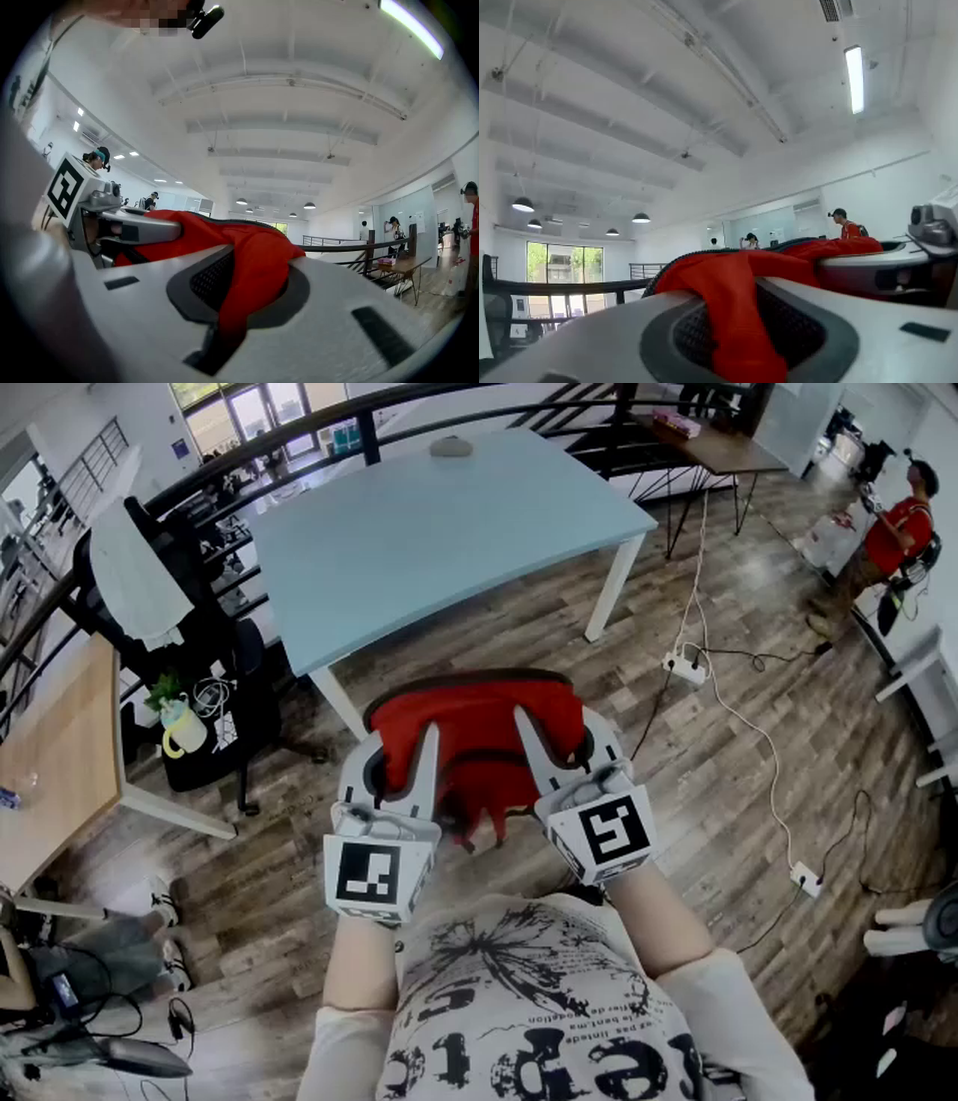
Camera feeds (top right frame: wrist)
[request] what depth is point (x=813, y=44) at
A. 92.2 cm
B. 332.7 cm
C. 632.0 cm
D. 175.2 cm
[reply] D
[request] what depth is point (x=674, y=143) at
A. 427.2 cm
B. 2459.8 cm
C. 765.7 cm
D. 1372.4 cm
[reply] A
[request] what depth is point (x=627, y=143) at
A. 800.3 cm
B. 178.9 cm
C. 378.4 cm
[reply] C
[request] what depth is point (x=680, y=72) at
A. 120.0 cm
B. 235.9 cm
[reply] B
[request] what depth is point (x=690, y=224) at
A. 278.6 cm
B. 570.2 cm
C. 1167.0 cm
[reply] B
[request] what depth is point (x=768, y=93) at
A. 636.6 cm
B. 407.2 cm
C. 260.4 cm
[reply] C
